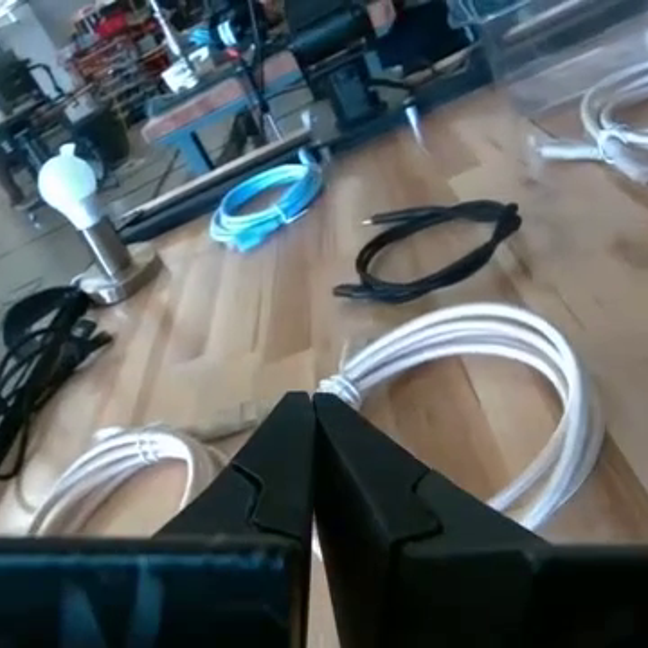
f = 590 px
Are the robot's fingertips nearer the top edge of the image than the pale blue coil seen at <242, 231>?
No
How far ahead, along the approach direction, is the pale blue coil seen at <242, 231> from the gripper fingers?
Around 43.8 cm
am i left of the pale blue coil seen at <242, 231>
No
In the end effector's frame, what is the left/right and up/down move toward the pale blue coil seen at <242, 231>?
3.1 cm left, 4.3 cm down
